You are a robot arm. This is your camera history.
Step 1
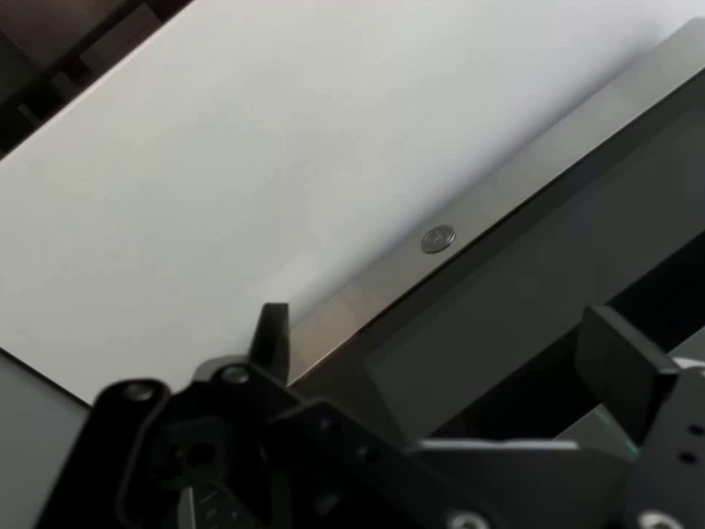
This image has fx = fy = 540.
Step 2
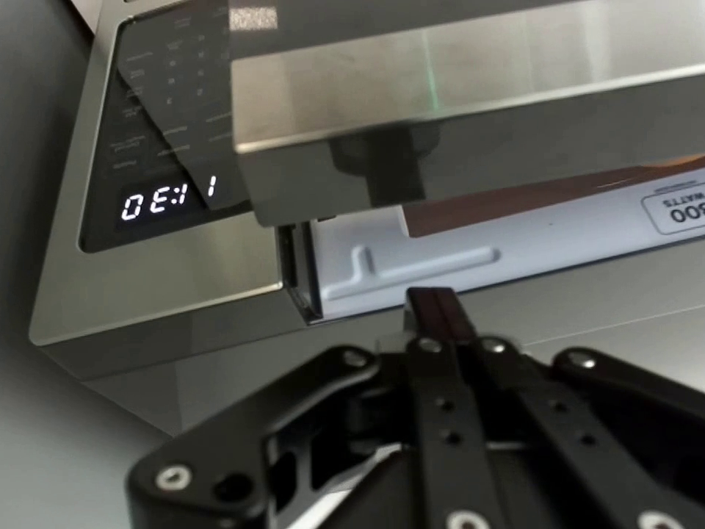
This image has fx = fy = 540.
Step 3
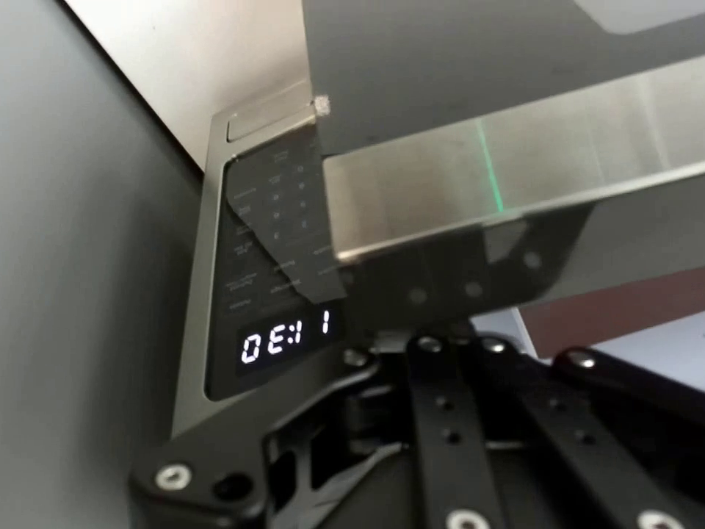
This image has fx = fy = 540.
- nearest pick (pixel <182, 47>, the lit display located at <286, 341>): The lit display located at <286, 341>.
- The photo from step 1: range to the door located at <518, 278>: 387 mm.
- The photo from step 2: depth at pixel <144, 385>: 227 mm.
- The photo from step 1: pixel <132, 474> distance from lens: 85 mm.
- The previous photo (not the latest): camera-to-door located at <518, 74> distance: 142 mm.
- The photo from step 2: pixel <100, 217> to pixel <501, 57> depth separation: 77 mm.
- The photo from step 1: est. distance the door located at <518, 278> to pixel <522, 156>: 146 mm.
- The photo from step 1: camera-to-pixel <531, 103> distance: 498 mm.
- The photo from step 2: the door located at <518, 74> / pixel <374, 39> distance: 42 mm.
